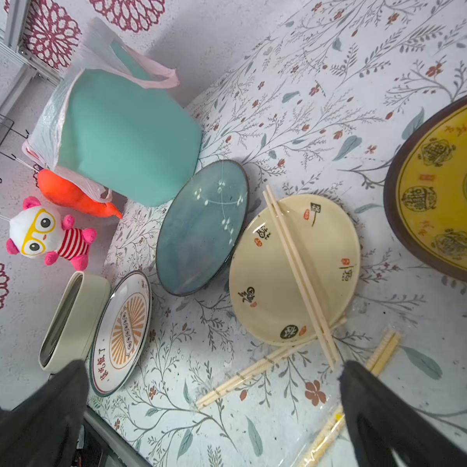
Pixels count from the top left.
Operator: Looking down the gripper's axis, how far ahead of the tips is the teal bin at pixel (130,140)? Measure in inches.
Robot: 15.8 in
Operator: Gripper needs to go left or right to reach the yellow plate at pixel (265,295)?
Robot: right
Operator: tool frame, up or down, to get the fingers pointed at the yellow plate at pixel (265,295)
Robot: down
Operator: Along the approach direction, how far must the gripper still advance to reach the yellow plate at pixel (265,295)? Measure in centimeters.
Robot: 16.8 cm
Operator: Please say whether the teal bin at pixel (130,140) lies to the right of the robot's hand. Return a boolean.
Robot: false
